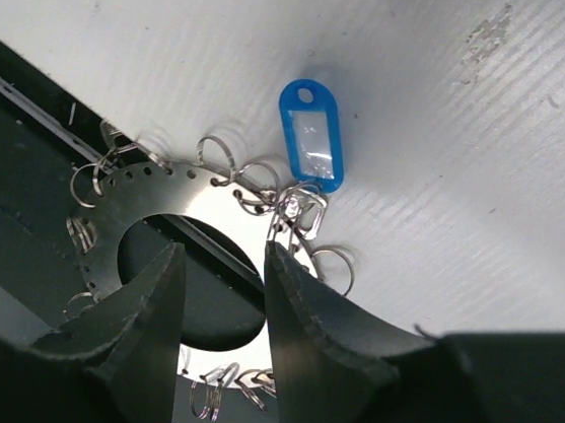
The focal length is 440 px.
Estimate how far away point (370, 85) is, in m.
0.156
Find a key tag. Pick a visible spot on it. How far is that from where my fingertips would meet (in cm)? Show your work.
Where the fingertips would meet: at (224, 248), depth ≈ 14.9 cm
Key tag: at (306, 102), depth ≈ 15.8 cm
Ahead = object depth − fingertip depth = 15.8 − 14.9 = 0.9 cm
Right of the fingertips ≈ 3.0 cm
Down from the fingertips ≈ -5.1 cm
Total distance = √(ahead² + right² + down²) = √(0.9² + 3.0² + (-5.1)²) = 6.0 cm
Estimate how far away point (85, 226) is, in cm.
24.2
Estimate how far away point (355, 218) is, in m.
0.180
